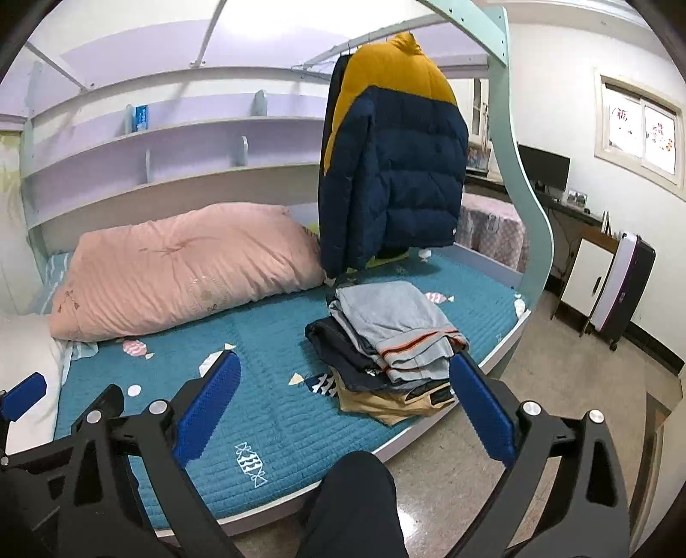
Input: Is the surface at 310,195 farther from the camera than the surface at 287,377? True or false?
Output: True
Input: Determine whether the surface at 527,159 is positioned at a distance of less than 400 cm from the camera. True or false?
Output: True
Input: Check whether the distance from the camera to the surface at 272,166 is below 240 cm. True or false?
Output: True
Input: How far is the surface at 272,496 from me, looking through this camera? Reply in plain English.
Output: I'd say 35.9 cm.
